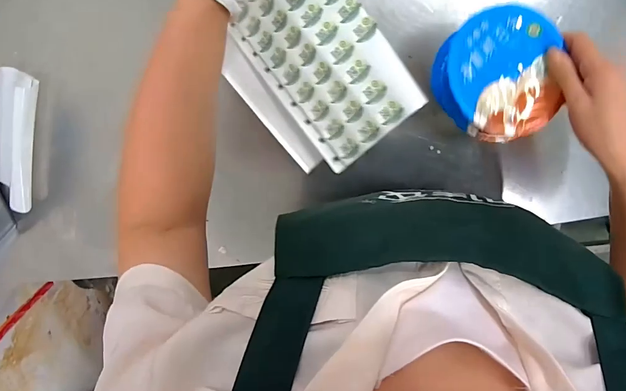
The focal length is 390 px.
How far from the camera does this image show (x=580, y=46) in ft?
0.806

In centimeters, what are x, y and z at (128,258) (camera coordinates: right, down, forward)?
(-14.5, 4.6, 27.1)

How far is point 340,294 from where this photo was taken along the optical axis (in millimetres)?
219

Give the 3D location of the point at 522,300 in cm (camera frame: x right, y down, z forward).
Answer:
(12.5, 6.4, 20.2)

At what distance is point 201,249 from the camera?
33.2 centimetres

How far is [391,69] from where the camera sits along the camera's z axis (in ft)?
0.924

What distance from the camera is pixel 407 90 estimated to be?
282 millimetres

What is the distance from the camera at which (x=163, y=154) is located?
269 mm

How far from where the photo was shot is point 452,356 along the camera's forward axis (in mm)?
167

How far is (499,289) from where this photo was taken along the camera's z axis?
208mm

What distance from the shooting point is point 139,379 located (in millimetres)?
176
